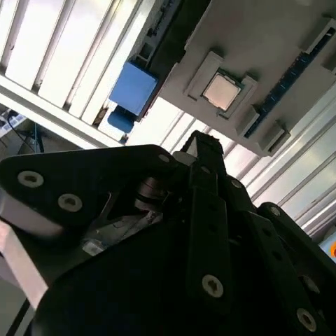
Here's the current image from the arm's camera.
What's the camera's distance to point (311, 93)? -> The range from the camera to point (311, 93) is 30.8 cm.
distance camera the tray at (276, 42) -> The tray at (276, 42) has a depth from the camera of 28.1 cm.
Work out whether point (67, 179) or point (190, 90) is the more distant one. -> Ranking point (67, 179) and point (190, 90) by depth, the farther comes out as point (190, 90).
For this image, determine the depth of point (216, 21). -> The depth of point (216, 21) is 27.6 cm.
